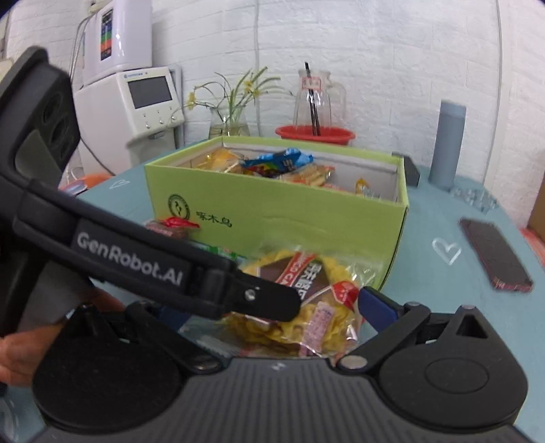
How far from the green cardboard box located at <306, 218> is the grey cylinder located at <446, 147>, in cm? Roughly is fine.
42 cm
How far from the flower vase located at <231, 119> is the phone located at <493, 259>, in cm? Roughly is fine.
64 cm
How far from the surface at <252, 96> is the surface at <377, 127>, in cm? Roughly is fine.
33 cm
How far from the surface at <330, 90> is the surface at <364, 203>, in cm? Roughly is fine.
46 cm
